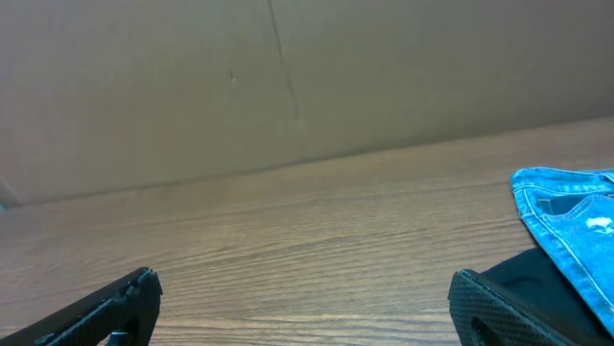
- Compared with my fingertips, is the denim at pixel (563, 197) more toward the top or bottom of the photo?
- The denim at pixel (563, 197) is closer to the top edge than the fingertips.
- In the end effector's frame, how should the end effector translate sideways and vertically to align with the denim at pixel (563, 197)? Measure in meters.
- Move 0.301 meters to the right and 0.106 meters down.
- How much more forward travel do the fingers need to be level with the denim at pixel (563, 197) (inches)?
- Approximately 9.7 inches.
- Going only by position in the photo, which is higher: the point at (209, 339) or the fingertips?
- The fingertips are higher in the photo.
